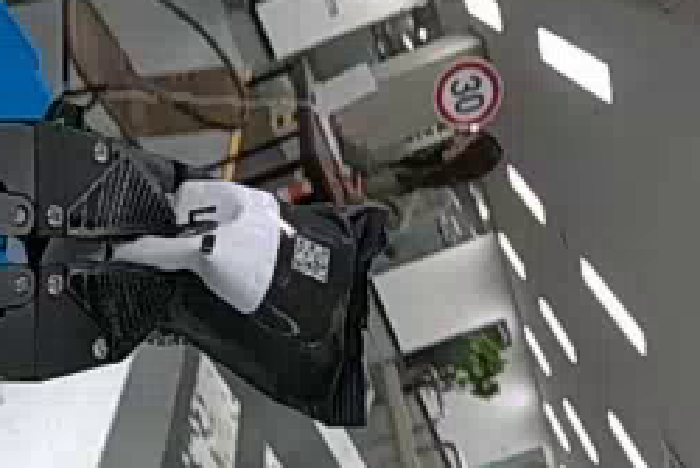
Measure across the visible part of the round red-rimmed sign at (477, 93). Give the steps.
Physical size ~ 43.4 cm
Edge pixels: (435, 93), (502, 93)
Apparent size = 502 - 435 = 67 px
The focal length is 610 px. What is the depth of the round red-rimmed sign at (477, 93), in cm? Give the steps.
Depth = focal length * physical size / apparent size = 610 * 43.4 / 67 = 395.1 cm
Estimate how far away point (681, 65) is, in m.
3.111
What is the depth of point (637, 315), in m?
5.015
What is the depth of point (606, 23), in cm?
377.6
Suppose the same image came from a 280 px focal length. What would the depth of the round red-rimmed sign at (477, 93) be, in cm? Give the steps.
Depth = focal length * physical size / apparent size = 280 * 43.4 / 67 = 181.4 cm
